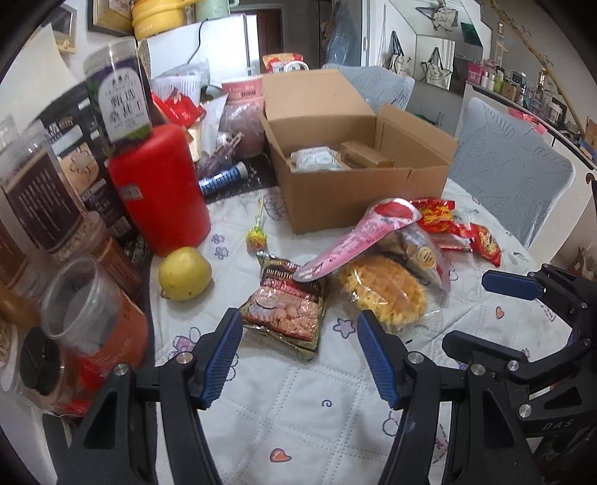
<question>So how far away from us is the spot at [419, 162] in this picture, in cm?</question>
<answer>It's 32.1 cm away.</answer>
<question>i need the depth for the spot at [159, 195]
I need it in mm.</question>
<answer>Roughly 206 mm.</answer>
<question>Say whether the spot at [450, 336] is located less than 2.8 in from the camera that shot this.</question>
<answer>Nope</answer>
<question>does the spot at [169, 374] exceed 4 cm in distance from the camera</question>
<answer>Yep</answer>
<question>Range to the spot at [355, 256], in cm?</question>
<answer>Somewhere near 19.7 cm.</answer>
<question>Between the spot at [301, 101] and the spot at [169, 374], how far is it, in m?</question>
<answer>Roughly 0.495 m.</answer>
